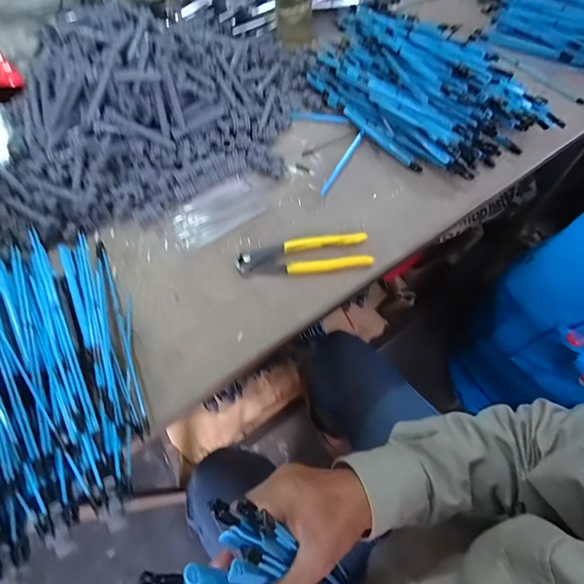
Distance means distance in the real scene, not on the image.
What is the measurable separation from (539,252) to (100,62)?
30.59 inches

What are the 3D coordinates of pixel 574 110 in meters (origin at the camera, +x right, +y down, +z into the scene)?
(0.459, -0.295, 0.546)

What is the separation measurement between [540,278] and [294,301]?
1.703ft

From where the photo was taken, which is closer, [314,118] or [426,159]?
[426,159]

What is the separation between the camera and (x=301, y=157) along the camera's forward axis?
53.5 centimetres

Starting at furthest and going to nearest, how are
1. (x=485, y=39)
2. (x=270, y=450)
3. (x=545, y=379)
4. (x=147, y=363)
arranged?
(x=270, y=450) → (x=545, y=379) → (x=485, y=39) → (x=147, y=363)

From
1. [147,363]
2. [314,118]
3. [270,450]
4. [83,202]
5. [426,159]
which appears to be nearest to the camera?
[147,363]

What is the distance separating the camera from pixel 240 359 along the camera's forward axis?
0.411 meters

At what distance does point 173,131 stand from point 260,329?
30.9 cm

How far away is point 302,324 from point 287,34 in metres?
0.565

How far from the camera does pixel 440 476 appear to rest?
1.066 ft

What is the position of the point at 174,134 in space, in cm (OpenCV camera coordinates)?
(-16.7, -22.5, 49.4)

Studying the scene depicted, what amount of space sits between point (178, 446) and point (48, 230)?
0.656 m

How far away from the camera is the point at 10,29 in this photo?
749 mm

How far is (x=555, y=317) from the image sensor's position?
0.631 meters

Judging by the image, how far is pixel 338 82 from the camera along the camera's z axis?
57.1 cm

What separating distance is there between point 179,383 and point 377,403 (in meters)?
0.316

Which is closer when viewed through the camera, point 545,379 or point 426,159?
point 426,159

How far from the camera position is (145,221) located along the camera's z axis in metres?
0.480

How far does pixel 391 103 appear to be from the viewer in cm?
50.1

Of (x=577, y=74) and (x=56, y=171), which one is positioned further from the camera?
(x=577, y=74)

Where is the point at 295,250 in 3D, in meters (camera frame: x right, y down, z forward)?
(0.005, -0.053, 0.447)

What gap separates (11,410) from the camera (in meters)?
0.343
